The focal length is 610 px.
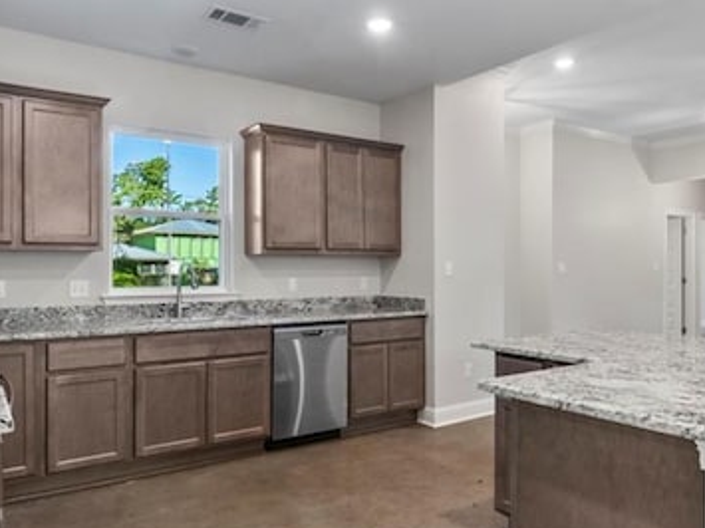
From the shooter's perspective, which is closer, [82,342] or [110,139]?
[82,342]

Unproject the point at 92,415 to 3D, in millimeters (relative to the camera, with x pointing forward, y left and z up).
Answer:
(3463, 1481, -876)

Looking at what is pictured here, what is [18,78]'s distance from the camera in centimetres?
396

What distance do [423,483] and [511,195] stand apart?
4571 mm

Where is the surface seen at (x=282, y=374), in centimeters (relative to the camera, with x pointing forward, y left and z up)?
(412, 47, -76)

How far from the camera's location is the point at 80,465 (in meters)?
3.42

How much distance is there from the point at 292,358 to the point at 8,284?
5.94 ft

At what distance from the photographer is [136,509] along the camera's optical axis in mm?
3153

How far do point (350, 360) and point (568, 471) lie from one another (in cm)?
285

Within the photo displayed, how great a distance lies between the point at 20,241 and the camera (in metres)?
3.61

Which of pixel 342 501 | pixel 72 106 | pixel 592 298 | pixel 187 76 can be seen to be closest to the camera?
pixel 342 501

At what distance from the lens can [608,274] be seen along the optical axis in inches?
292

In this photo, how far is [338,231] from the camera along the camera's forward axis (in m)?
4.88

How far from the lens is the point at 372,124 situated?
5513 millimetres

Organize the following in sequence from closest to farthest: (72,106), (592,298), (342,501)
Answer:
1. (342,501)
2. (72,106)
3. (592,298)

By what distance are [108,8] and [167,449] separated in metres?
2.60

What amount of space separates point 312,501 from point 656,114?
5.60 m

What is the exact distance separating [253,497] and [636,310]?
20.1 feet

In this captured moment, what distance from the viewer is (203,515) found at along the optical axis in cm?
305

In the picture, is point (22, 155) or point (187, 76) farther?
point (187, 76)

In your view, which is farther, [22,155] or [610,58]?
[610,58]

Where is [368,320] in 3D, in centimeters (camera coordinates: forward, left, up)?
(457, -13, -44)

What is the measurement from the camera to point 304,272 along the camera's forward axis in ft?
16.6
